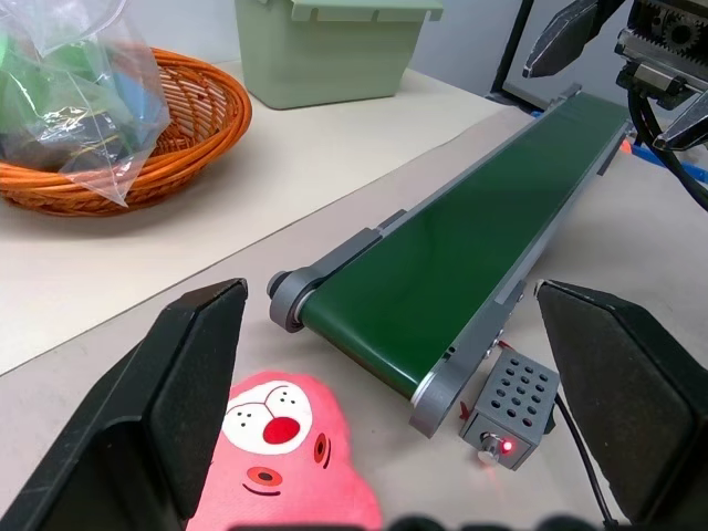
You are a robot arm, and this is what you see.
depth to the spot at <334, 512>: 8 inches
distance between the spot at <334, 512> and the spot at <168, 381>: 6 inches
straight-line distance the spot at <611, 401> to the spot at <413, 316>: 7 inches
